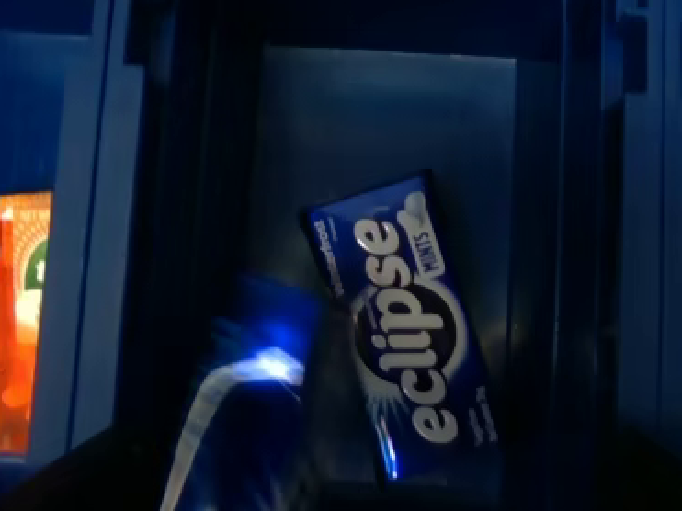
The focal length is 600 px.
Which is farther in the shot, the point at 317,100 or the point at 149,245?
the point at 317,100

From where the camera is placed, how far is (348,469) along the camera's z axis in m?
0.182

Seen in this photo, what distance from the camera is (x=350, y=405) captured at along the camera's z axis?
18.1 cm

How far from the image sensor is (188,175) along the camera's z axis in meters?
0.134

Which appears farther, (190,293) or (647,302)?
(190,293)

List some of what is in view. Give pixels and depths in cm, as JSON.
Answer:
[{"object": "mint pack", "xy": [407, 328], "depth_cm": 16.8}]

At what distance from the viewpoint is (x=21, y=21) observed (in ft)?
0.616

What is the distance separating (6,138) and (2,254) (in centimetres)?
4.0

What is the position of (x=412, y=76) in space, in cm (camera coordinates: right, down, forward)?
(2.3, -5.6, 18.6)

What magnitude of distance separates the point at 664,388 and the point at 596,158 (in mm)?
44

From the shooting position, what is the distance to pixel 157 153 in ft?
0.385

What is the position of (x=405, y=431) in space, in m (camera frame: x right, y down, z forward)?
(0.018, 0.049, 0.167)

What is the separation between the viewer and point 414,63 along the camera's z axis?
0.186 metres

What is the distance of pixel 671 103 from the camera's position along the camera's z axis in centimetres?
10.2

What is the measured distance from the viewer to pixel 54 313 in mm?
106

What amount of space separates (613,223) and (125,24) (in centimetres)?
9.5

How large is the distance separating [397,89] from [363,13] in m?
0.029

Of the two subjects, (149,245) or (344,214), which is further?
(344,214)
